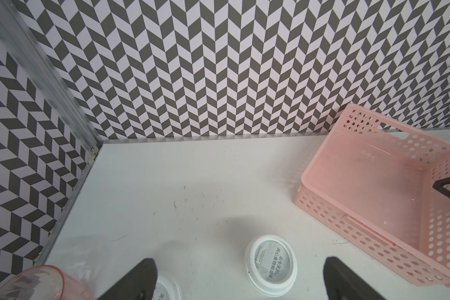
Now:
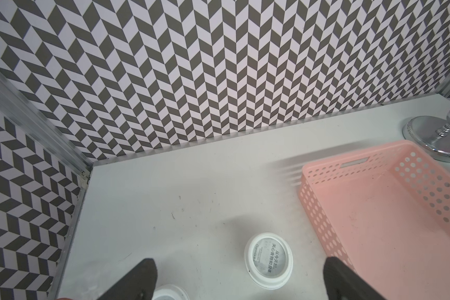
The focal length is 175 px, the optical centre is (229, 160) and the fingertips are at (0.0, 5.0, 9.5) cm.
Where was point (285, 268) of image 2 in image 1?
[289, 275]
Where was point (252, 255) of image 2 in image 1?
[254, 256]
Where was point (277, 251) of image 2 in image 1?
[281, 256]
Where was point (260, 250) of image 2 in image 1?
[263, 252]
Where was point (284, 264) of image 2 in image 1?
[287, 271]
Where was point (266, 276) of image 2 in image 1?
[267, 281]
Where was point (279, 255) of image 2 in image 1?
[282, 261]
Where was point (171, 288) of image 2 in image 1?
[164, 276]
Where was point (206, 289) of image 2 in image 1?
[199, 286]
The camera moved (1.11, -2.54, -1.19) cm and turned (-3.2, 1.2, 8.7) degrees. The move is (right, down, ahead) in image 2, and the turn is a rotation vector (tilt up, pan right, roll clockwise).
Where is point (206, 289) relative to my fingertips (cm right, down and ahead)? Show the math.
Match in image 1: (199, 286)
Lens distortion: small, but non-square pixels can throw off triangulation
Depth ≈ 29.6 cm
Right of the camera ≈ -4.1 cm
Down from the camera ≈ 20.4 cm
Offset = (right, down, depth) − fingertips = (-4.1, 20.4, 29.6) − (0.0, 5.0, 9.5) = (-4.1, 15.4, 20.1) cm
Between the fingers? no
